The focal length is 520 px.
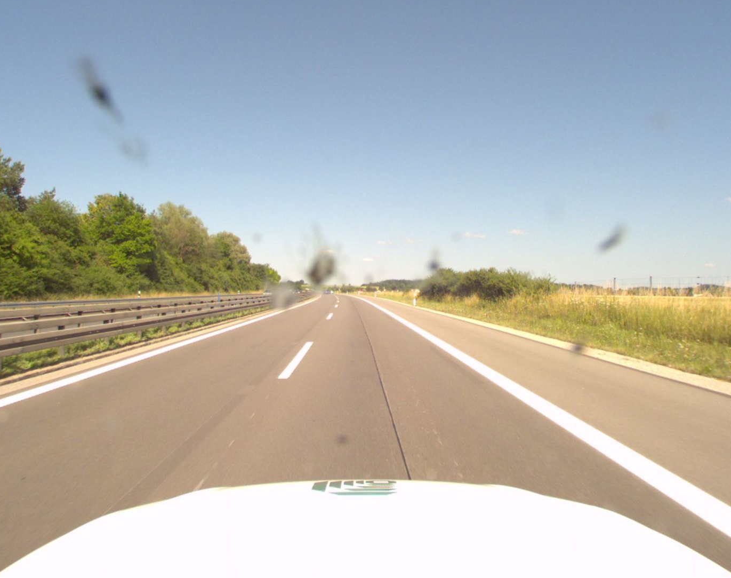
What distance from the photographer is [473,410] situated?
645 centimetres

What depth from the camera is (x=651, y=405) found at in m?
6.66

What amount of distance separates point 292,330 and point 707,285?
1343cm

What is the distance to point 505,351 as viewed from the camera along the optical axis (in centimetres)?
1232

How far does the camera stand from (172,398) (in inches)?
280

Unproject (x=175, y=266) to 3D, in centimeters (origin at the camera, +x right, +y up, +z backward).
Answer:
(-2795, 325, -7453)

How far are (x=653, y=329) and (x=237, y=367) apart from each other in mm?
11792

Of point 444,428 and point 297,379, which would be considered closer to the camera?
point 444,428

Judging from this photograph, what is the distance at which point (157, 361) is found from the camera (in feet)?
35.8

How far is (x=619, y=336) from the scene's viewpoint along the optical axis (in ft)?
48.2

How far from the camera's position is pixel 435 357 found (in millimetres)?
11308

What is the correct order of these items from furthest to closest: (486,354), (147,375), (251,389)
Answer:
(486,354)
(147,375)
(251,389)

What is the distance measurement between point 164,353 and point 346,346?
4.56 meters

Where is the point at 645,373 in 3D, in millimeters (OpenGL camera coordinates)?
(4857, -1451, -9200)

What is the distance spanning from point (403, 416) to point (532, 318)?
1894cm

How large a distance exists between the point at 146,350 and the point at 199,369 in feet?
13.0

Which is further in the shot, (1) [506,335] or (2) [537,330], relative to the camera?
(2) [537,330]

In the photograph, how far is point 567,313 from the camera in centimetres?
2114

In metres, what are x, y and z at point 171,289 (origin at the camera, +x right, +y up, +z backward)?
(-26.39, 0.01, -69.17)

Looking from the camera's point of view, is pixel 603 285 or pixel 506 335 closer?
pixel 506 335

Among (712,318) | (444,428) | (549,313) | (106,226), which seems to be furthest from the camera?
(106,226)

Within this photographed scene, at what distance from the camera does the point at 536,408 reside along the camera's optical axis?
651 centimetres

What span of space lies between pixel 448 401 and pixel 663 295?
12009 millimetres
